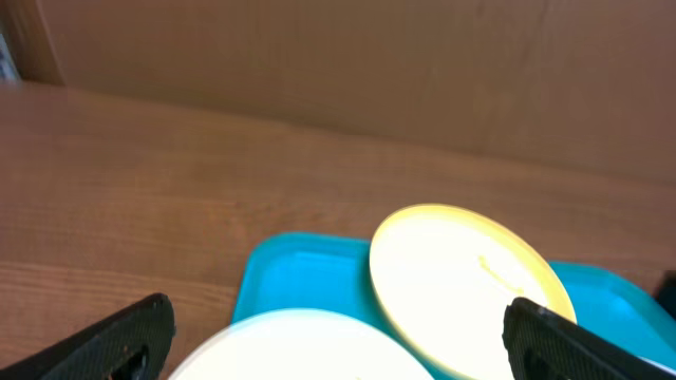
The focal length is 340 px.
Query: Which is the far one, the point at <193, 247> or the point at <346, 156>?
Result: The point at <346, 156>.
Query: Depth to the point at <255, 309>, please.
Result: It's 27.5 cm away.
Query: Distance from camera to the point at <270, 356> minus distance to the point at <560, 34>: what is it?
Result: -29.4 cm, approximately.
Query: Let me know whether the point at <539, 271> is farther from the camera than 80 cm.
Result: No.
